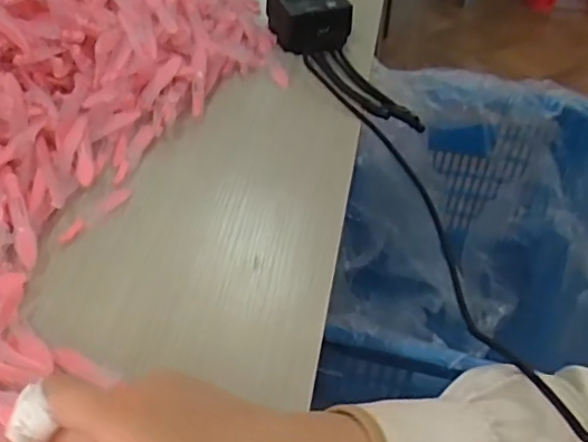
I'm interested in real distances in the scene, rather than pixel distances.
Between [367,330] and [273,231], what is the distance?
0.19m

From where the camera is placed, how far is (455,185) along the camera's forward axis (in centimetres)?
139.9

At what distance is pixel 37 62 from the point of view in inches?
21.63

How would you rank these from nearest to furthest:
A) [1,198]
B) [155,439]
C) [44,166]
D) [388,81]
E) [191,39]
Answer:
[155,439]
[1,198]
[44,166]
[191,39]
[388,81]

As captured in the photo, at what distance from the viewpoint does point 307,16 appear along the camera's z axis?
0.65 m

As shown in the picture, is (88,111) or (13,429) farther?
(88,111)

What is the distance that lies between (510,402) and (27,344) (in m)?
0.29

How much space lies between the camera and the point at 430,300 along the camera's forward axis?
1.25m

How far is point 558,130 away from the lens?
1.25 m

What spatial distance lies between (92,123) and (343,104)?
23.8 centimetres

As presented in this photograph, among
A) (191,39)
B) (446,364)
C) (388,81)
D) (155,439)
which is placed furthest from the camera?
(388,81)

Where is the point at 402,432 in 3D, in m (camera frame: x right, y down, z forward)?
(0.051, 0.100, 0.306)

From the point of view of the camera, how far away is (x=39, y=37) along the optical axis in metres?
0.54

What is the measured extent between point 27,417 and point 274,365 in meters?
0.63

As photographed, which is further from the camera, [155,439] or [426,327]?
[426,327]

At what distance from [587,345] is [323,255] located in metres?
0.44

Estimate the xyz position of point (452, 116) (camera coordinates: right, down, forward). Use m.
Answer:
(0.303, -0.201, 1.231)

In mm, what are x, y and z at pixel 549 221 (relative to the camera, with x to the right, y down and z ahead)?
(438, -1, 1125)

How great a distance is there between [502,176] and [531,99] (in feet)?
0.66

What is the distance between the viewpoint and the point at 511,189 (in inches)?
53.08

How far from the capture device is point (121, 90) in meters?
0.54

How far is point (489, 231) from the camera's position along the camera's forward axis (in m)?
1.22

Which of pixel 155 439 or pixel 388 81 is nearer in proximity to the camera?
pixel 155 439
